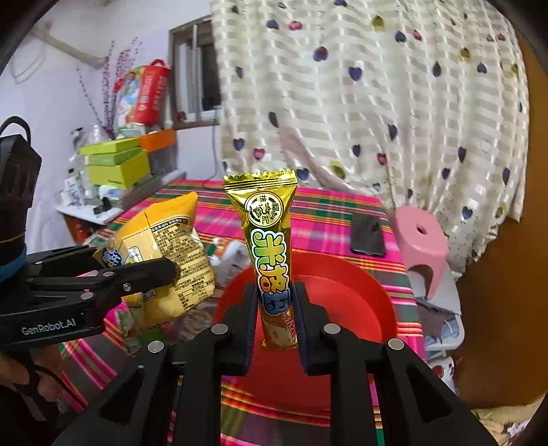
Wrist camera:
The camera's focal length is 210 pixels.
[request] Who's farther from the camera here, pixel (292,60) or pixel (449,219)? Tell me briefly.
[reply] It's pixel (449,219).
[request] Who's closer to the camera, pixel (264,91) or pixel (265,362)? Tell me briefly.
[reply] pixel (265,362)
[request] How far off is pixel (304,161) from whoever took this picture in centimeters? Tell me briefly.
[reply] Its depth is about 68.5 centimetres.
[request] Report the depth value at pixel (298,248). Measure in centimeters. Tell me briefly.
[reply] The depth is 40.9 centimetres.
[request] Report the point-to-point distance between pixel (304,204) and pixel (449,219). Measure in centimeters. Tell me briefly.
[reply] It comes to 60.3 centimetres.
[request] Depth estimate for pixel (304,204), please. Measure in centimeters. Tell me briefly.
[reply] The depth is 57.3 centimetres.
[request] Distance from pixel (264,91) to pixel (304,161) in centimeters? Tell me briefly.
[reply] It's about 30.0 centimetres.
